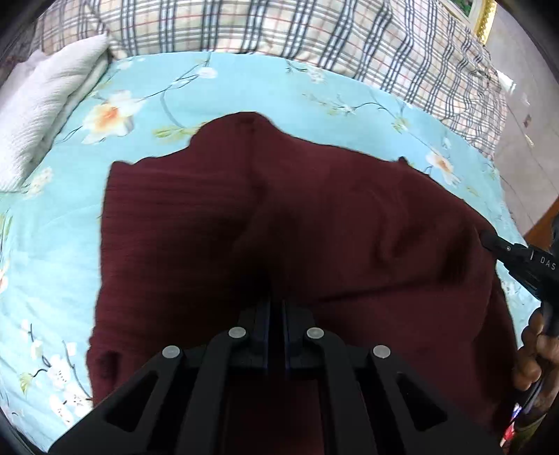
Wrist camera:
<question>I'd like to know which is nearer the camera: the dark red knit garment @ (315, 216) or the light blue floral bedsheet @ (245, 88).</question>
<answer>dark red knit garment</answer>
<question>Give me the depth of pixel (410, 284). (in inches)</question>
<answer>6.3</answer>
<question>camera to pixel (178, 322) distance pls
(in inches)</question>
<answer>4.1</answer>
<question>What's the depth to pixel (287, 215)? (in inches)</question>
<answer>5.7</answer>
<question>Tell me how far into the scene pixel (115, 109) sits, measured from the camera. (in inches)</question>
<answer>7.5</answer>
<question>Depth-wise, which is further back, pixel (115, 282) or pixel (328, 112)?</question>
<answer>pixel (328, 112)</answer>
